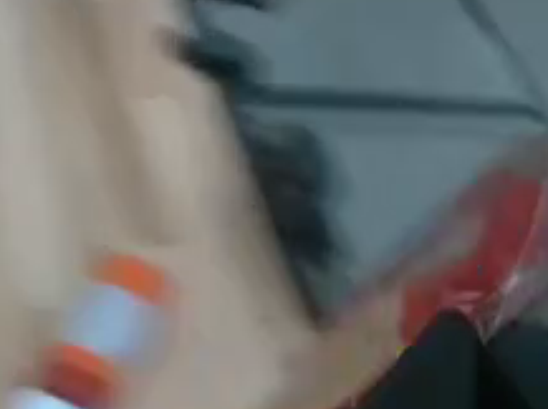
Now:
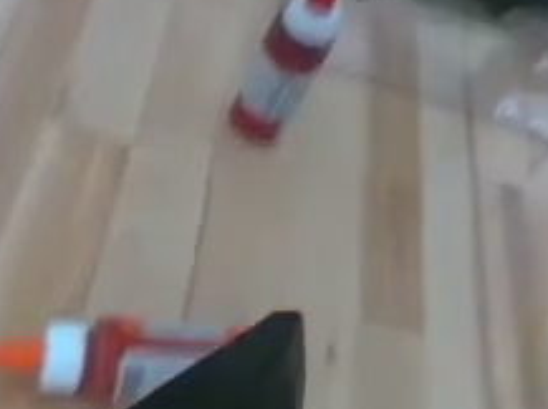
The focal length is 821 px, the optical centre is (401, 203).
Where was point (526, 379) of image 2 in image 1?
[112, 160]
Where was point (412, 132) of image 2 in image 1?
out of view
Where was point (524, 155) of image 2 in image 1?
out of view
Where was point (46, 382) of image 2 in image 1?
out of view
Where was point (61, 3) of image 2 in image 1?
out of view
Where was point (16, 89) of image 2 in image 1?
out of view
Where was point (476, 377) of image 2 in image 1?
[53, 169]
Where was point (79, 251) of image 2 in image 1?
out of view
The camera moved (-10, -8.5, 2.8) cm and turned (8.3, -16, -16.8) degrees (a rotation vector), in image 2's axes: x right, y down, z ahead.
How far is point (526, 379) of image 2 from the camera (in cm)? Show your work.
Same point in image 1: (112, 160)
Lens distortion: small
With the camera's turn undone = (112, 160) rotated by (-8.3, 16, 16.8) degrees = (356, 233)
Parallax in x = 356 - 526 = -170 px
Pixels from centre = 356 - 401 = -45 px
Depth = (focal length · move right - pixels from centre · move ahead) / parallax = (821 · (-10) - (-45) · 2.8) / (-170) = (-8210 - (-126)) / (-170) = -8084 / (-170) = 47.6 cm
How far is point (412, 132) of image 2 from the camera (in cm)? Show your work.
Same point in image 1: out of view, so can't triangulate
Estimated depth ≈ 55.5 cm
